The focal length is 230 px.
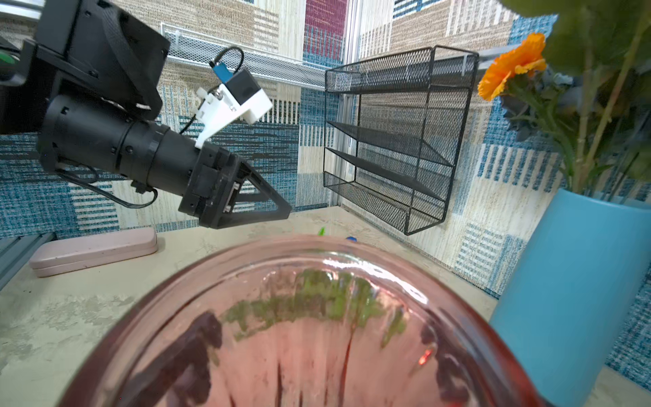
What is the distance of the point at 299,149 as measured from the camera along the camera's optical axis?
2.427 ft

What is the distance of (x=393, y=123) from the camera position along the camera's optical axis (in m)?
0.612

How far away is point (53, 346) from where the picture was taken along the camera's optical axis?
27.1cm

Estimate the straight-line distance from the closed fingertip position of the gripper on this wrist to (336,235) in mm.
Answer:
503

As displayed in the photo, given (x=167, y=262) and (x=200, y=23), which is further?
(x=200, y=23)

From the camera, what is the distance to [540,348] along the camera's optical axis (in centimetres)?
24.4

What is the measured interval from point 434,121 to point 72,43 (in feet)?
1.863

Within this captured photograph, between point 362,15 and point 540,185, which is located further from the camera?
point 362,15

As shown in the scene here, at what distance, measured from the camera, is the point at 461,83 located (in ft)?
1.410

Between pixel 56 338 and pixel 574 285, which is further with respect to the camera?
pixel 56 338

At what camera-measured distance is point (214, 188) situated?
0.203 meters

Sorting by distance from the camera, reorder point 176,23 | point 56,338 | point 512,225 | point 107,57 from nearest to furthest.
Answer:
1. point 107,57
2. point 56,338
3. point 512,225
4. point 176,23

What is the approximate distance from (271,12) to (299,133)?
29.3 cm

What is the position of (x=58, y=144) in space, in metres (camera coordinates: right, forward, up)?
(-0.209, 0.181, 0.042)

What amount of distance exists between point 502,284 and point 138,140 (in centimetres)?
59.3

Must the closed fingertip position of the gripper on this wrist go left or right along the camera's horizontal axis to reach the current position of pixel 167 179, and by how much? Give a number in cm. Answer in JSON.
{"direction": "left", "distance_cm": 14.3}

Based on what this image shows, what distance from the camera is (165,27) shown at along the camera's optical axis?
0.490 m

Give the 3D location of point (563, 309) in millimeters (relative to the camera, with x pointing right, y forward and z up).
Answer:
(241, 227, -101)

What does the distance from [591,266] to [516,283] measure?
7.2 cm

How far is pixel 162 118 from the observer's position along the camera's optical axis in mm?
536

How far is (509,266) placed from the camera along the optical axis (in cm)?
42.7

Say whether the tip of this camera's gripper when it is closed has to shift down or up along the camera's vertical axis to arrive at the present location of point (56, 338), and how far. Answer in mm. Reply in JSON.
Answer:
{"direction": "down", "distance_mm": 108}

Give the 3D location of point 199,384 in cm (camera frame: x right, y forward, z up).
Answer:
(-4.5, 8.3, -6.3)

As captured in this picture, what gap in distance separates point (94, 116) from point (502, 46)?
21.12 inches

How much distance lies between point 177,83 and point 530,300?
72.4 centimetres

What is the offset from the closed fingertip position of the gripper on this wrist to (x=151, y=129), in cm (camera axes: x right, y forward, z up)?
(-15.4, 11.3, 11.1)

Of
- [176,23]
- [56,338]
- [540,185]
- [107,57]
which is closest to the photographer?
[107,57]
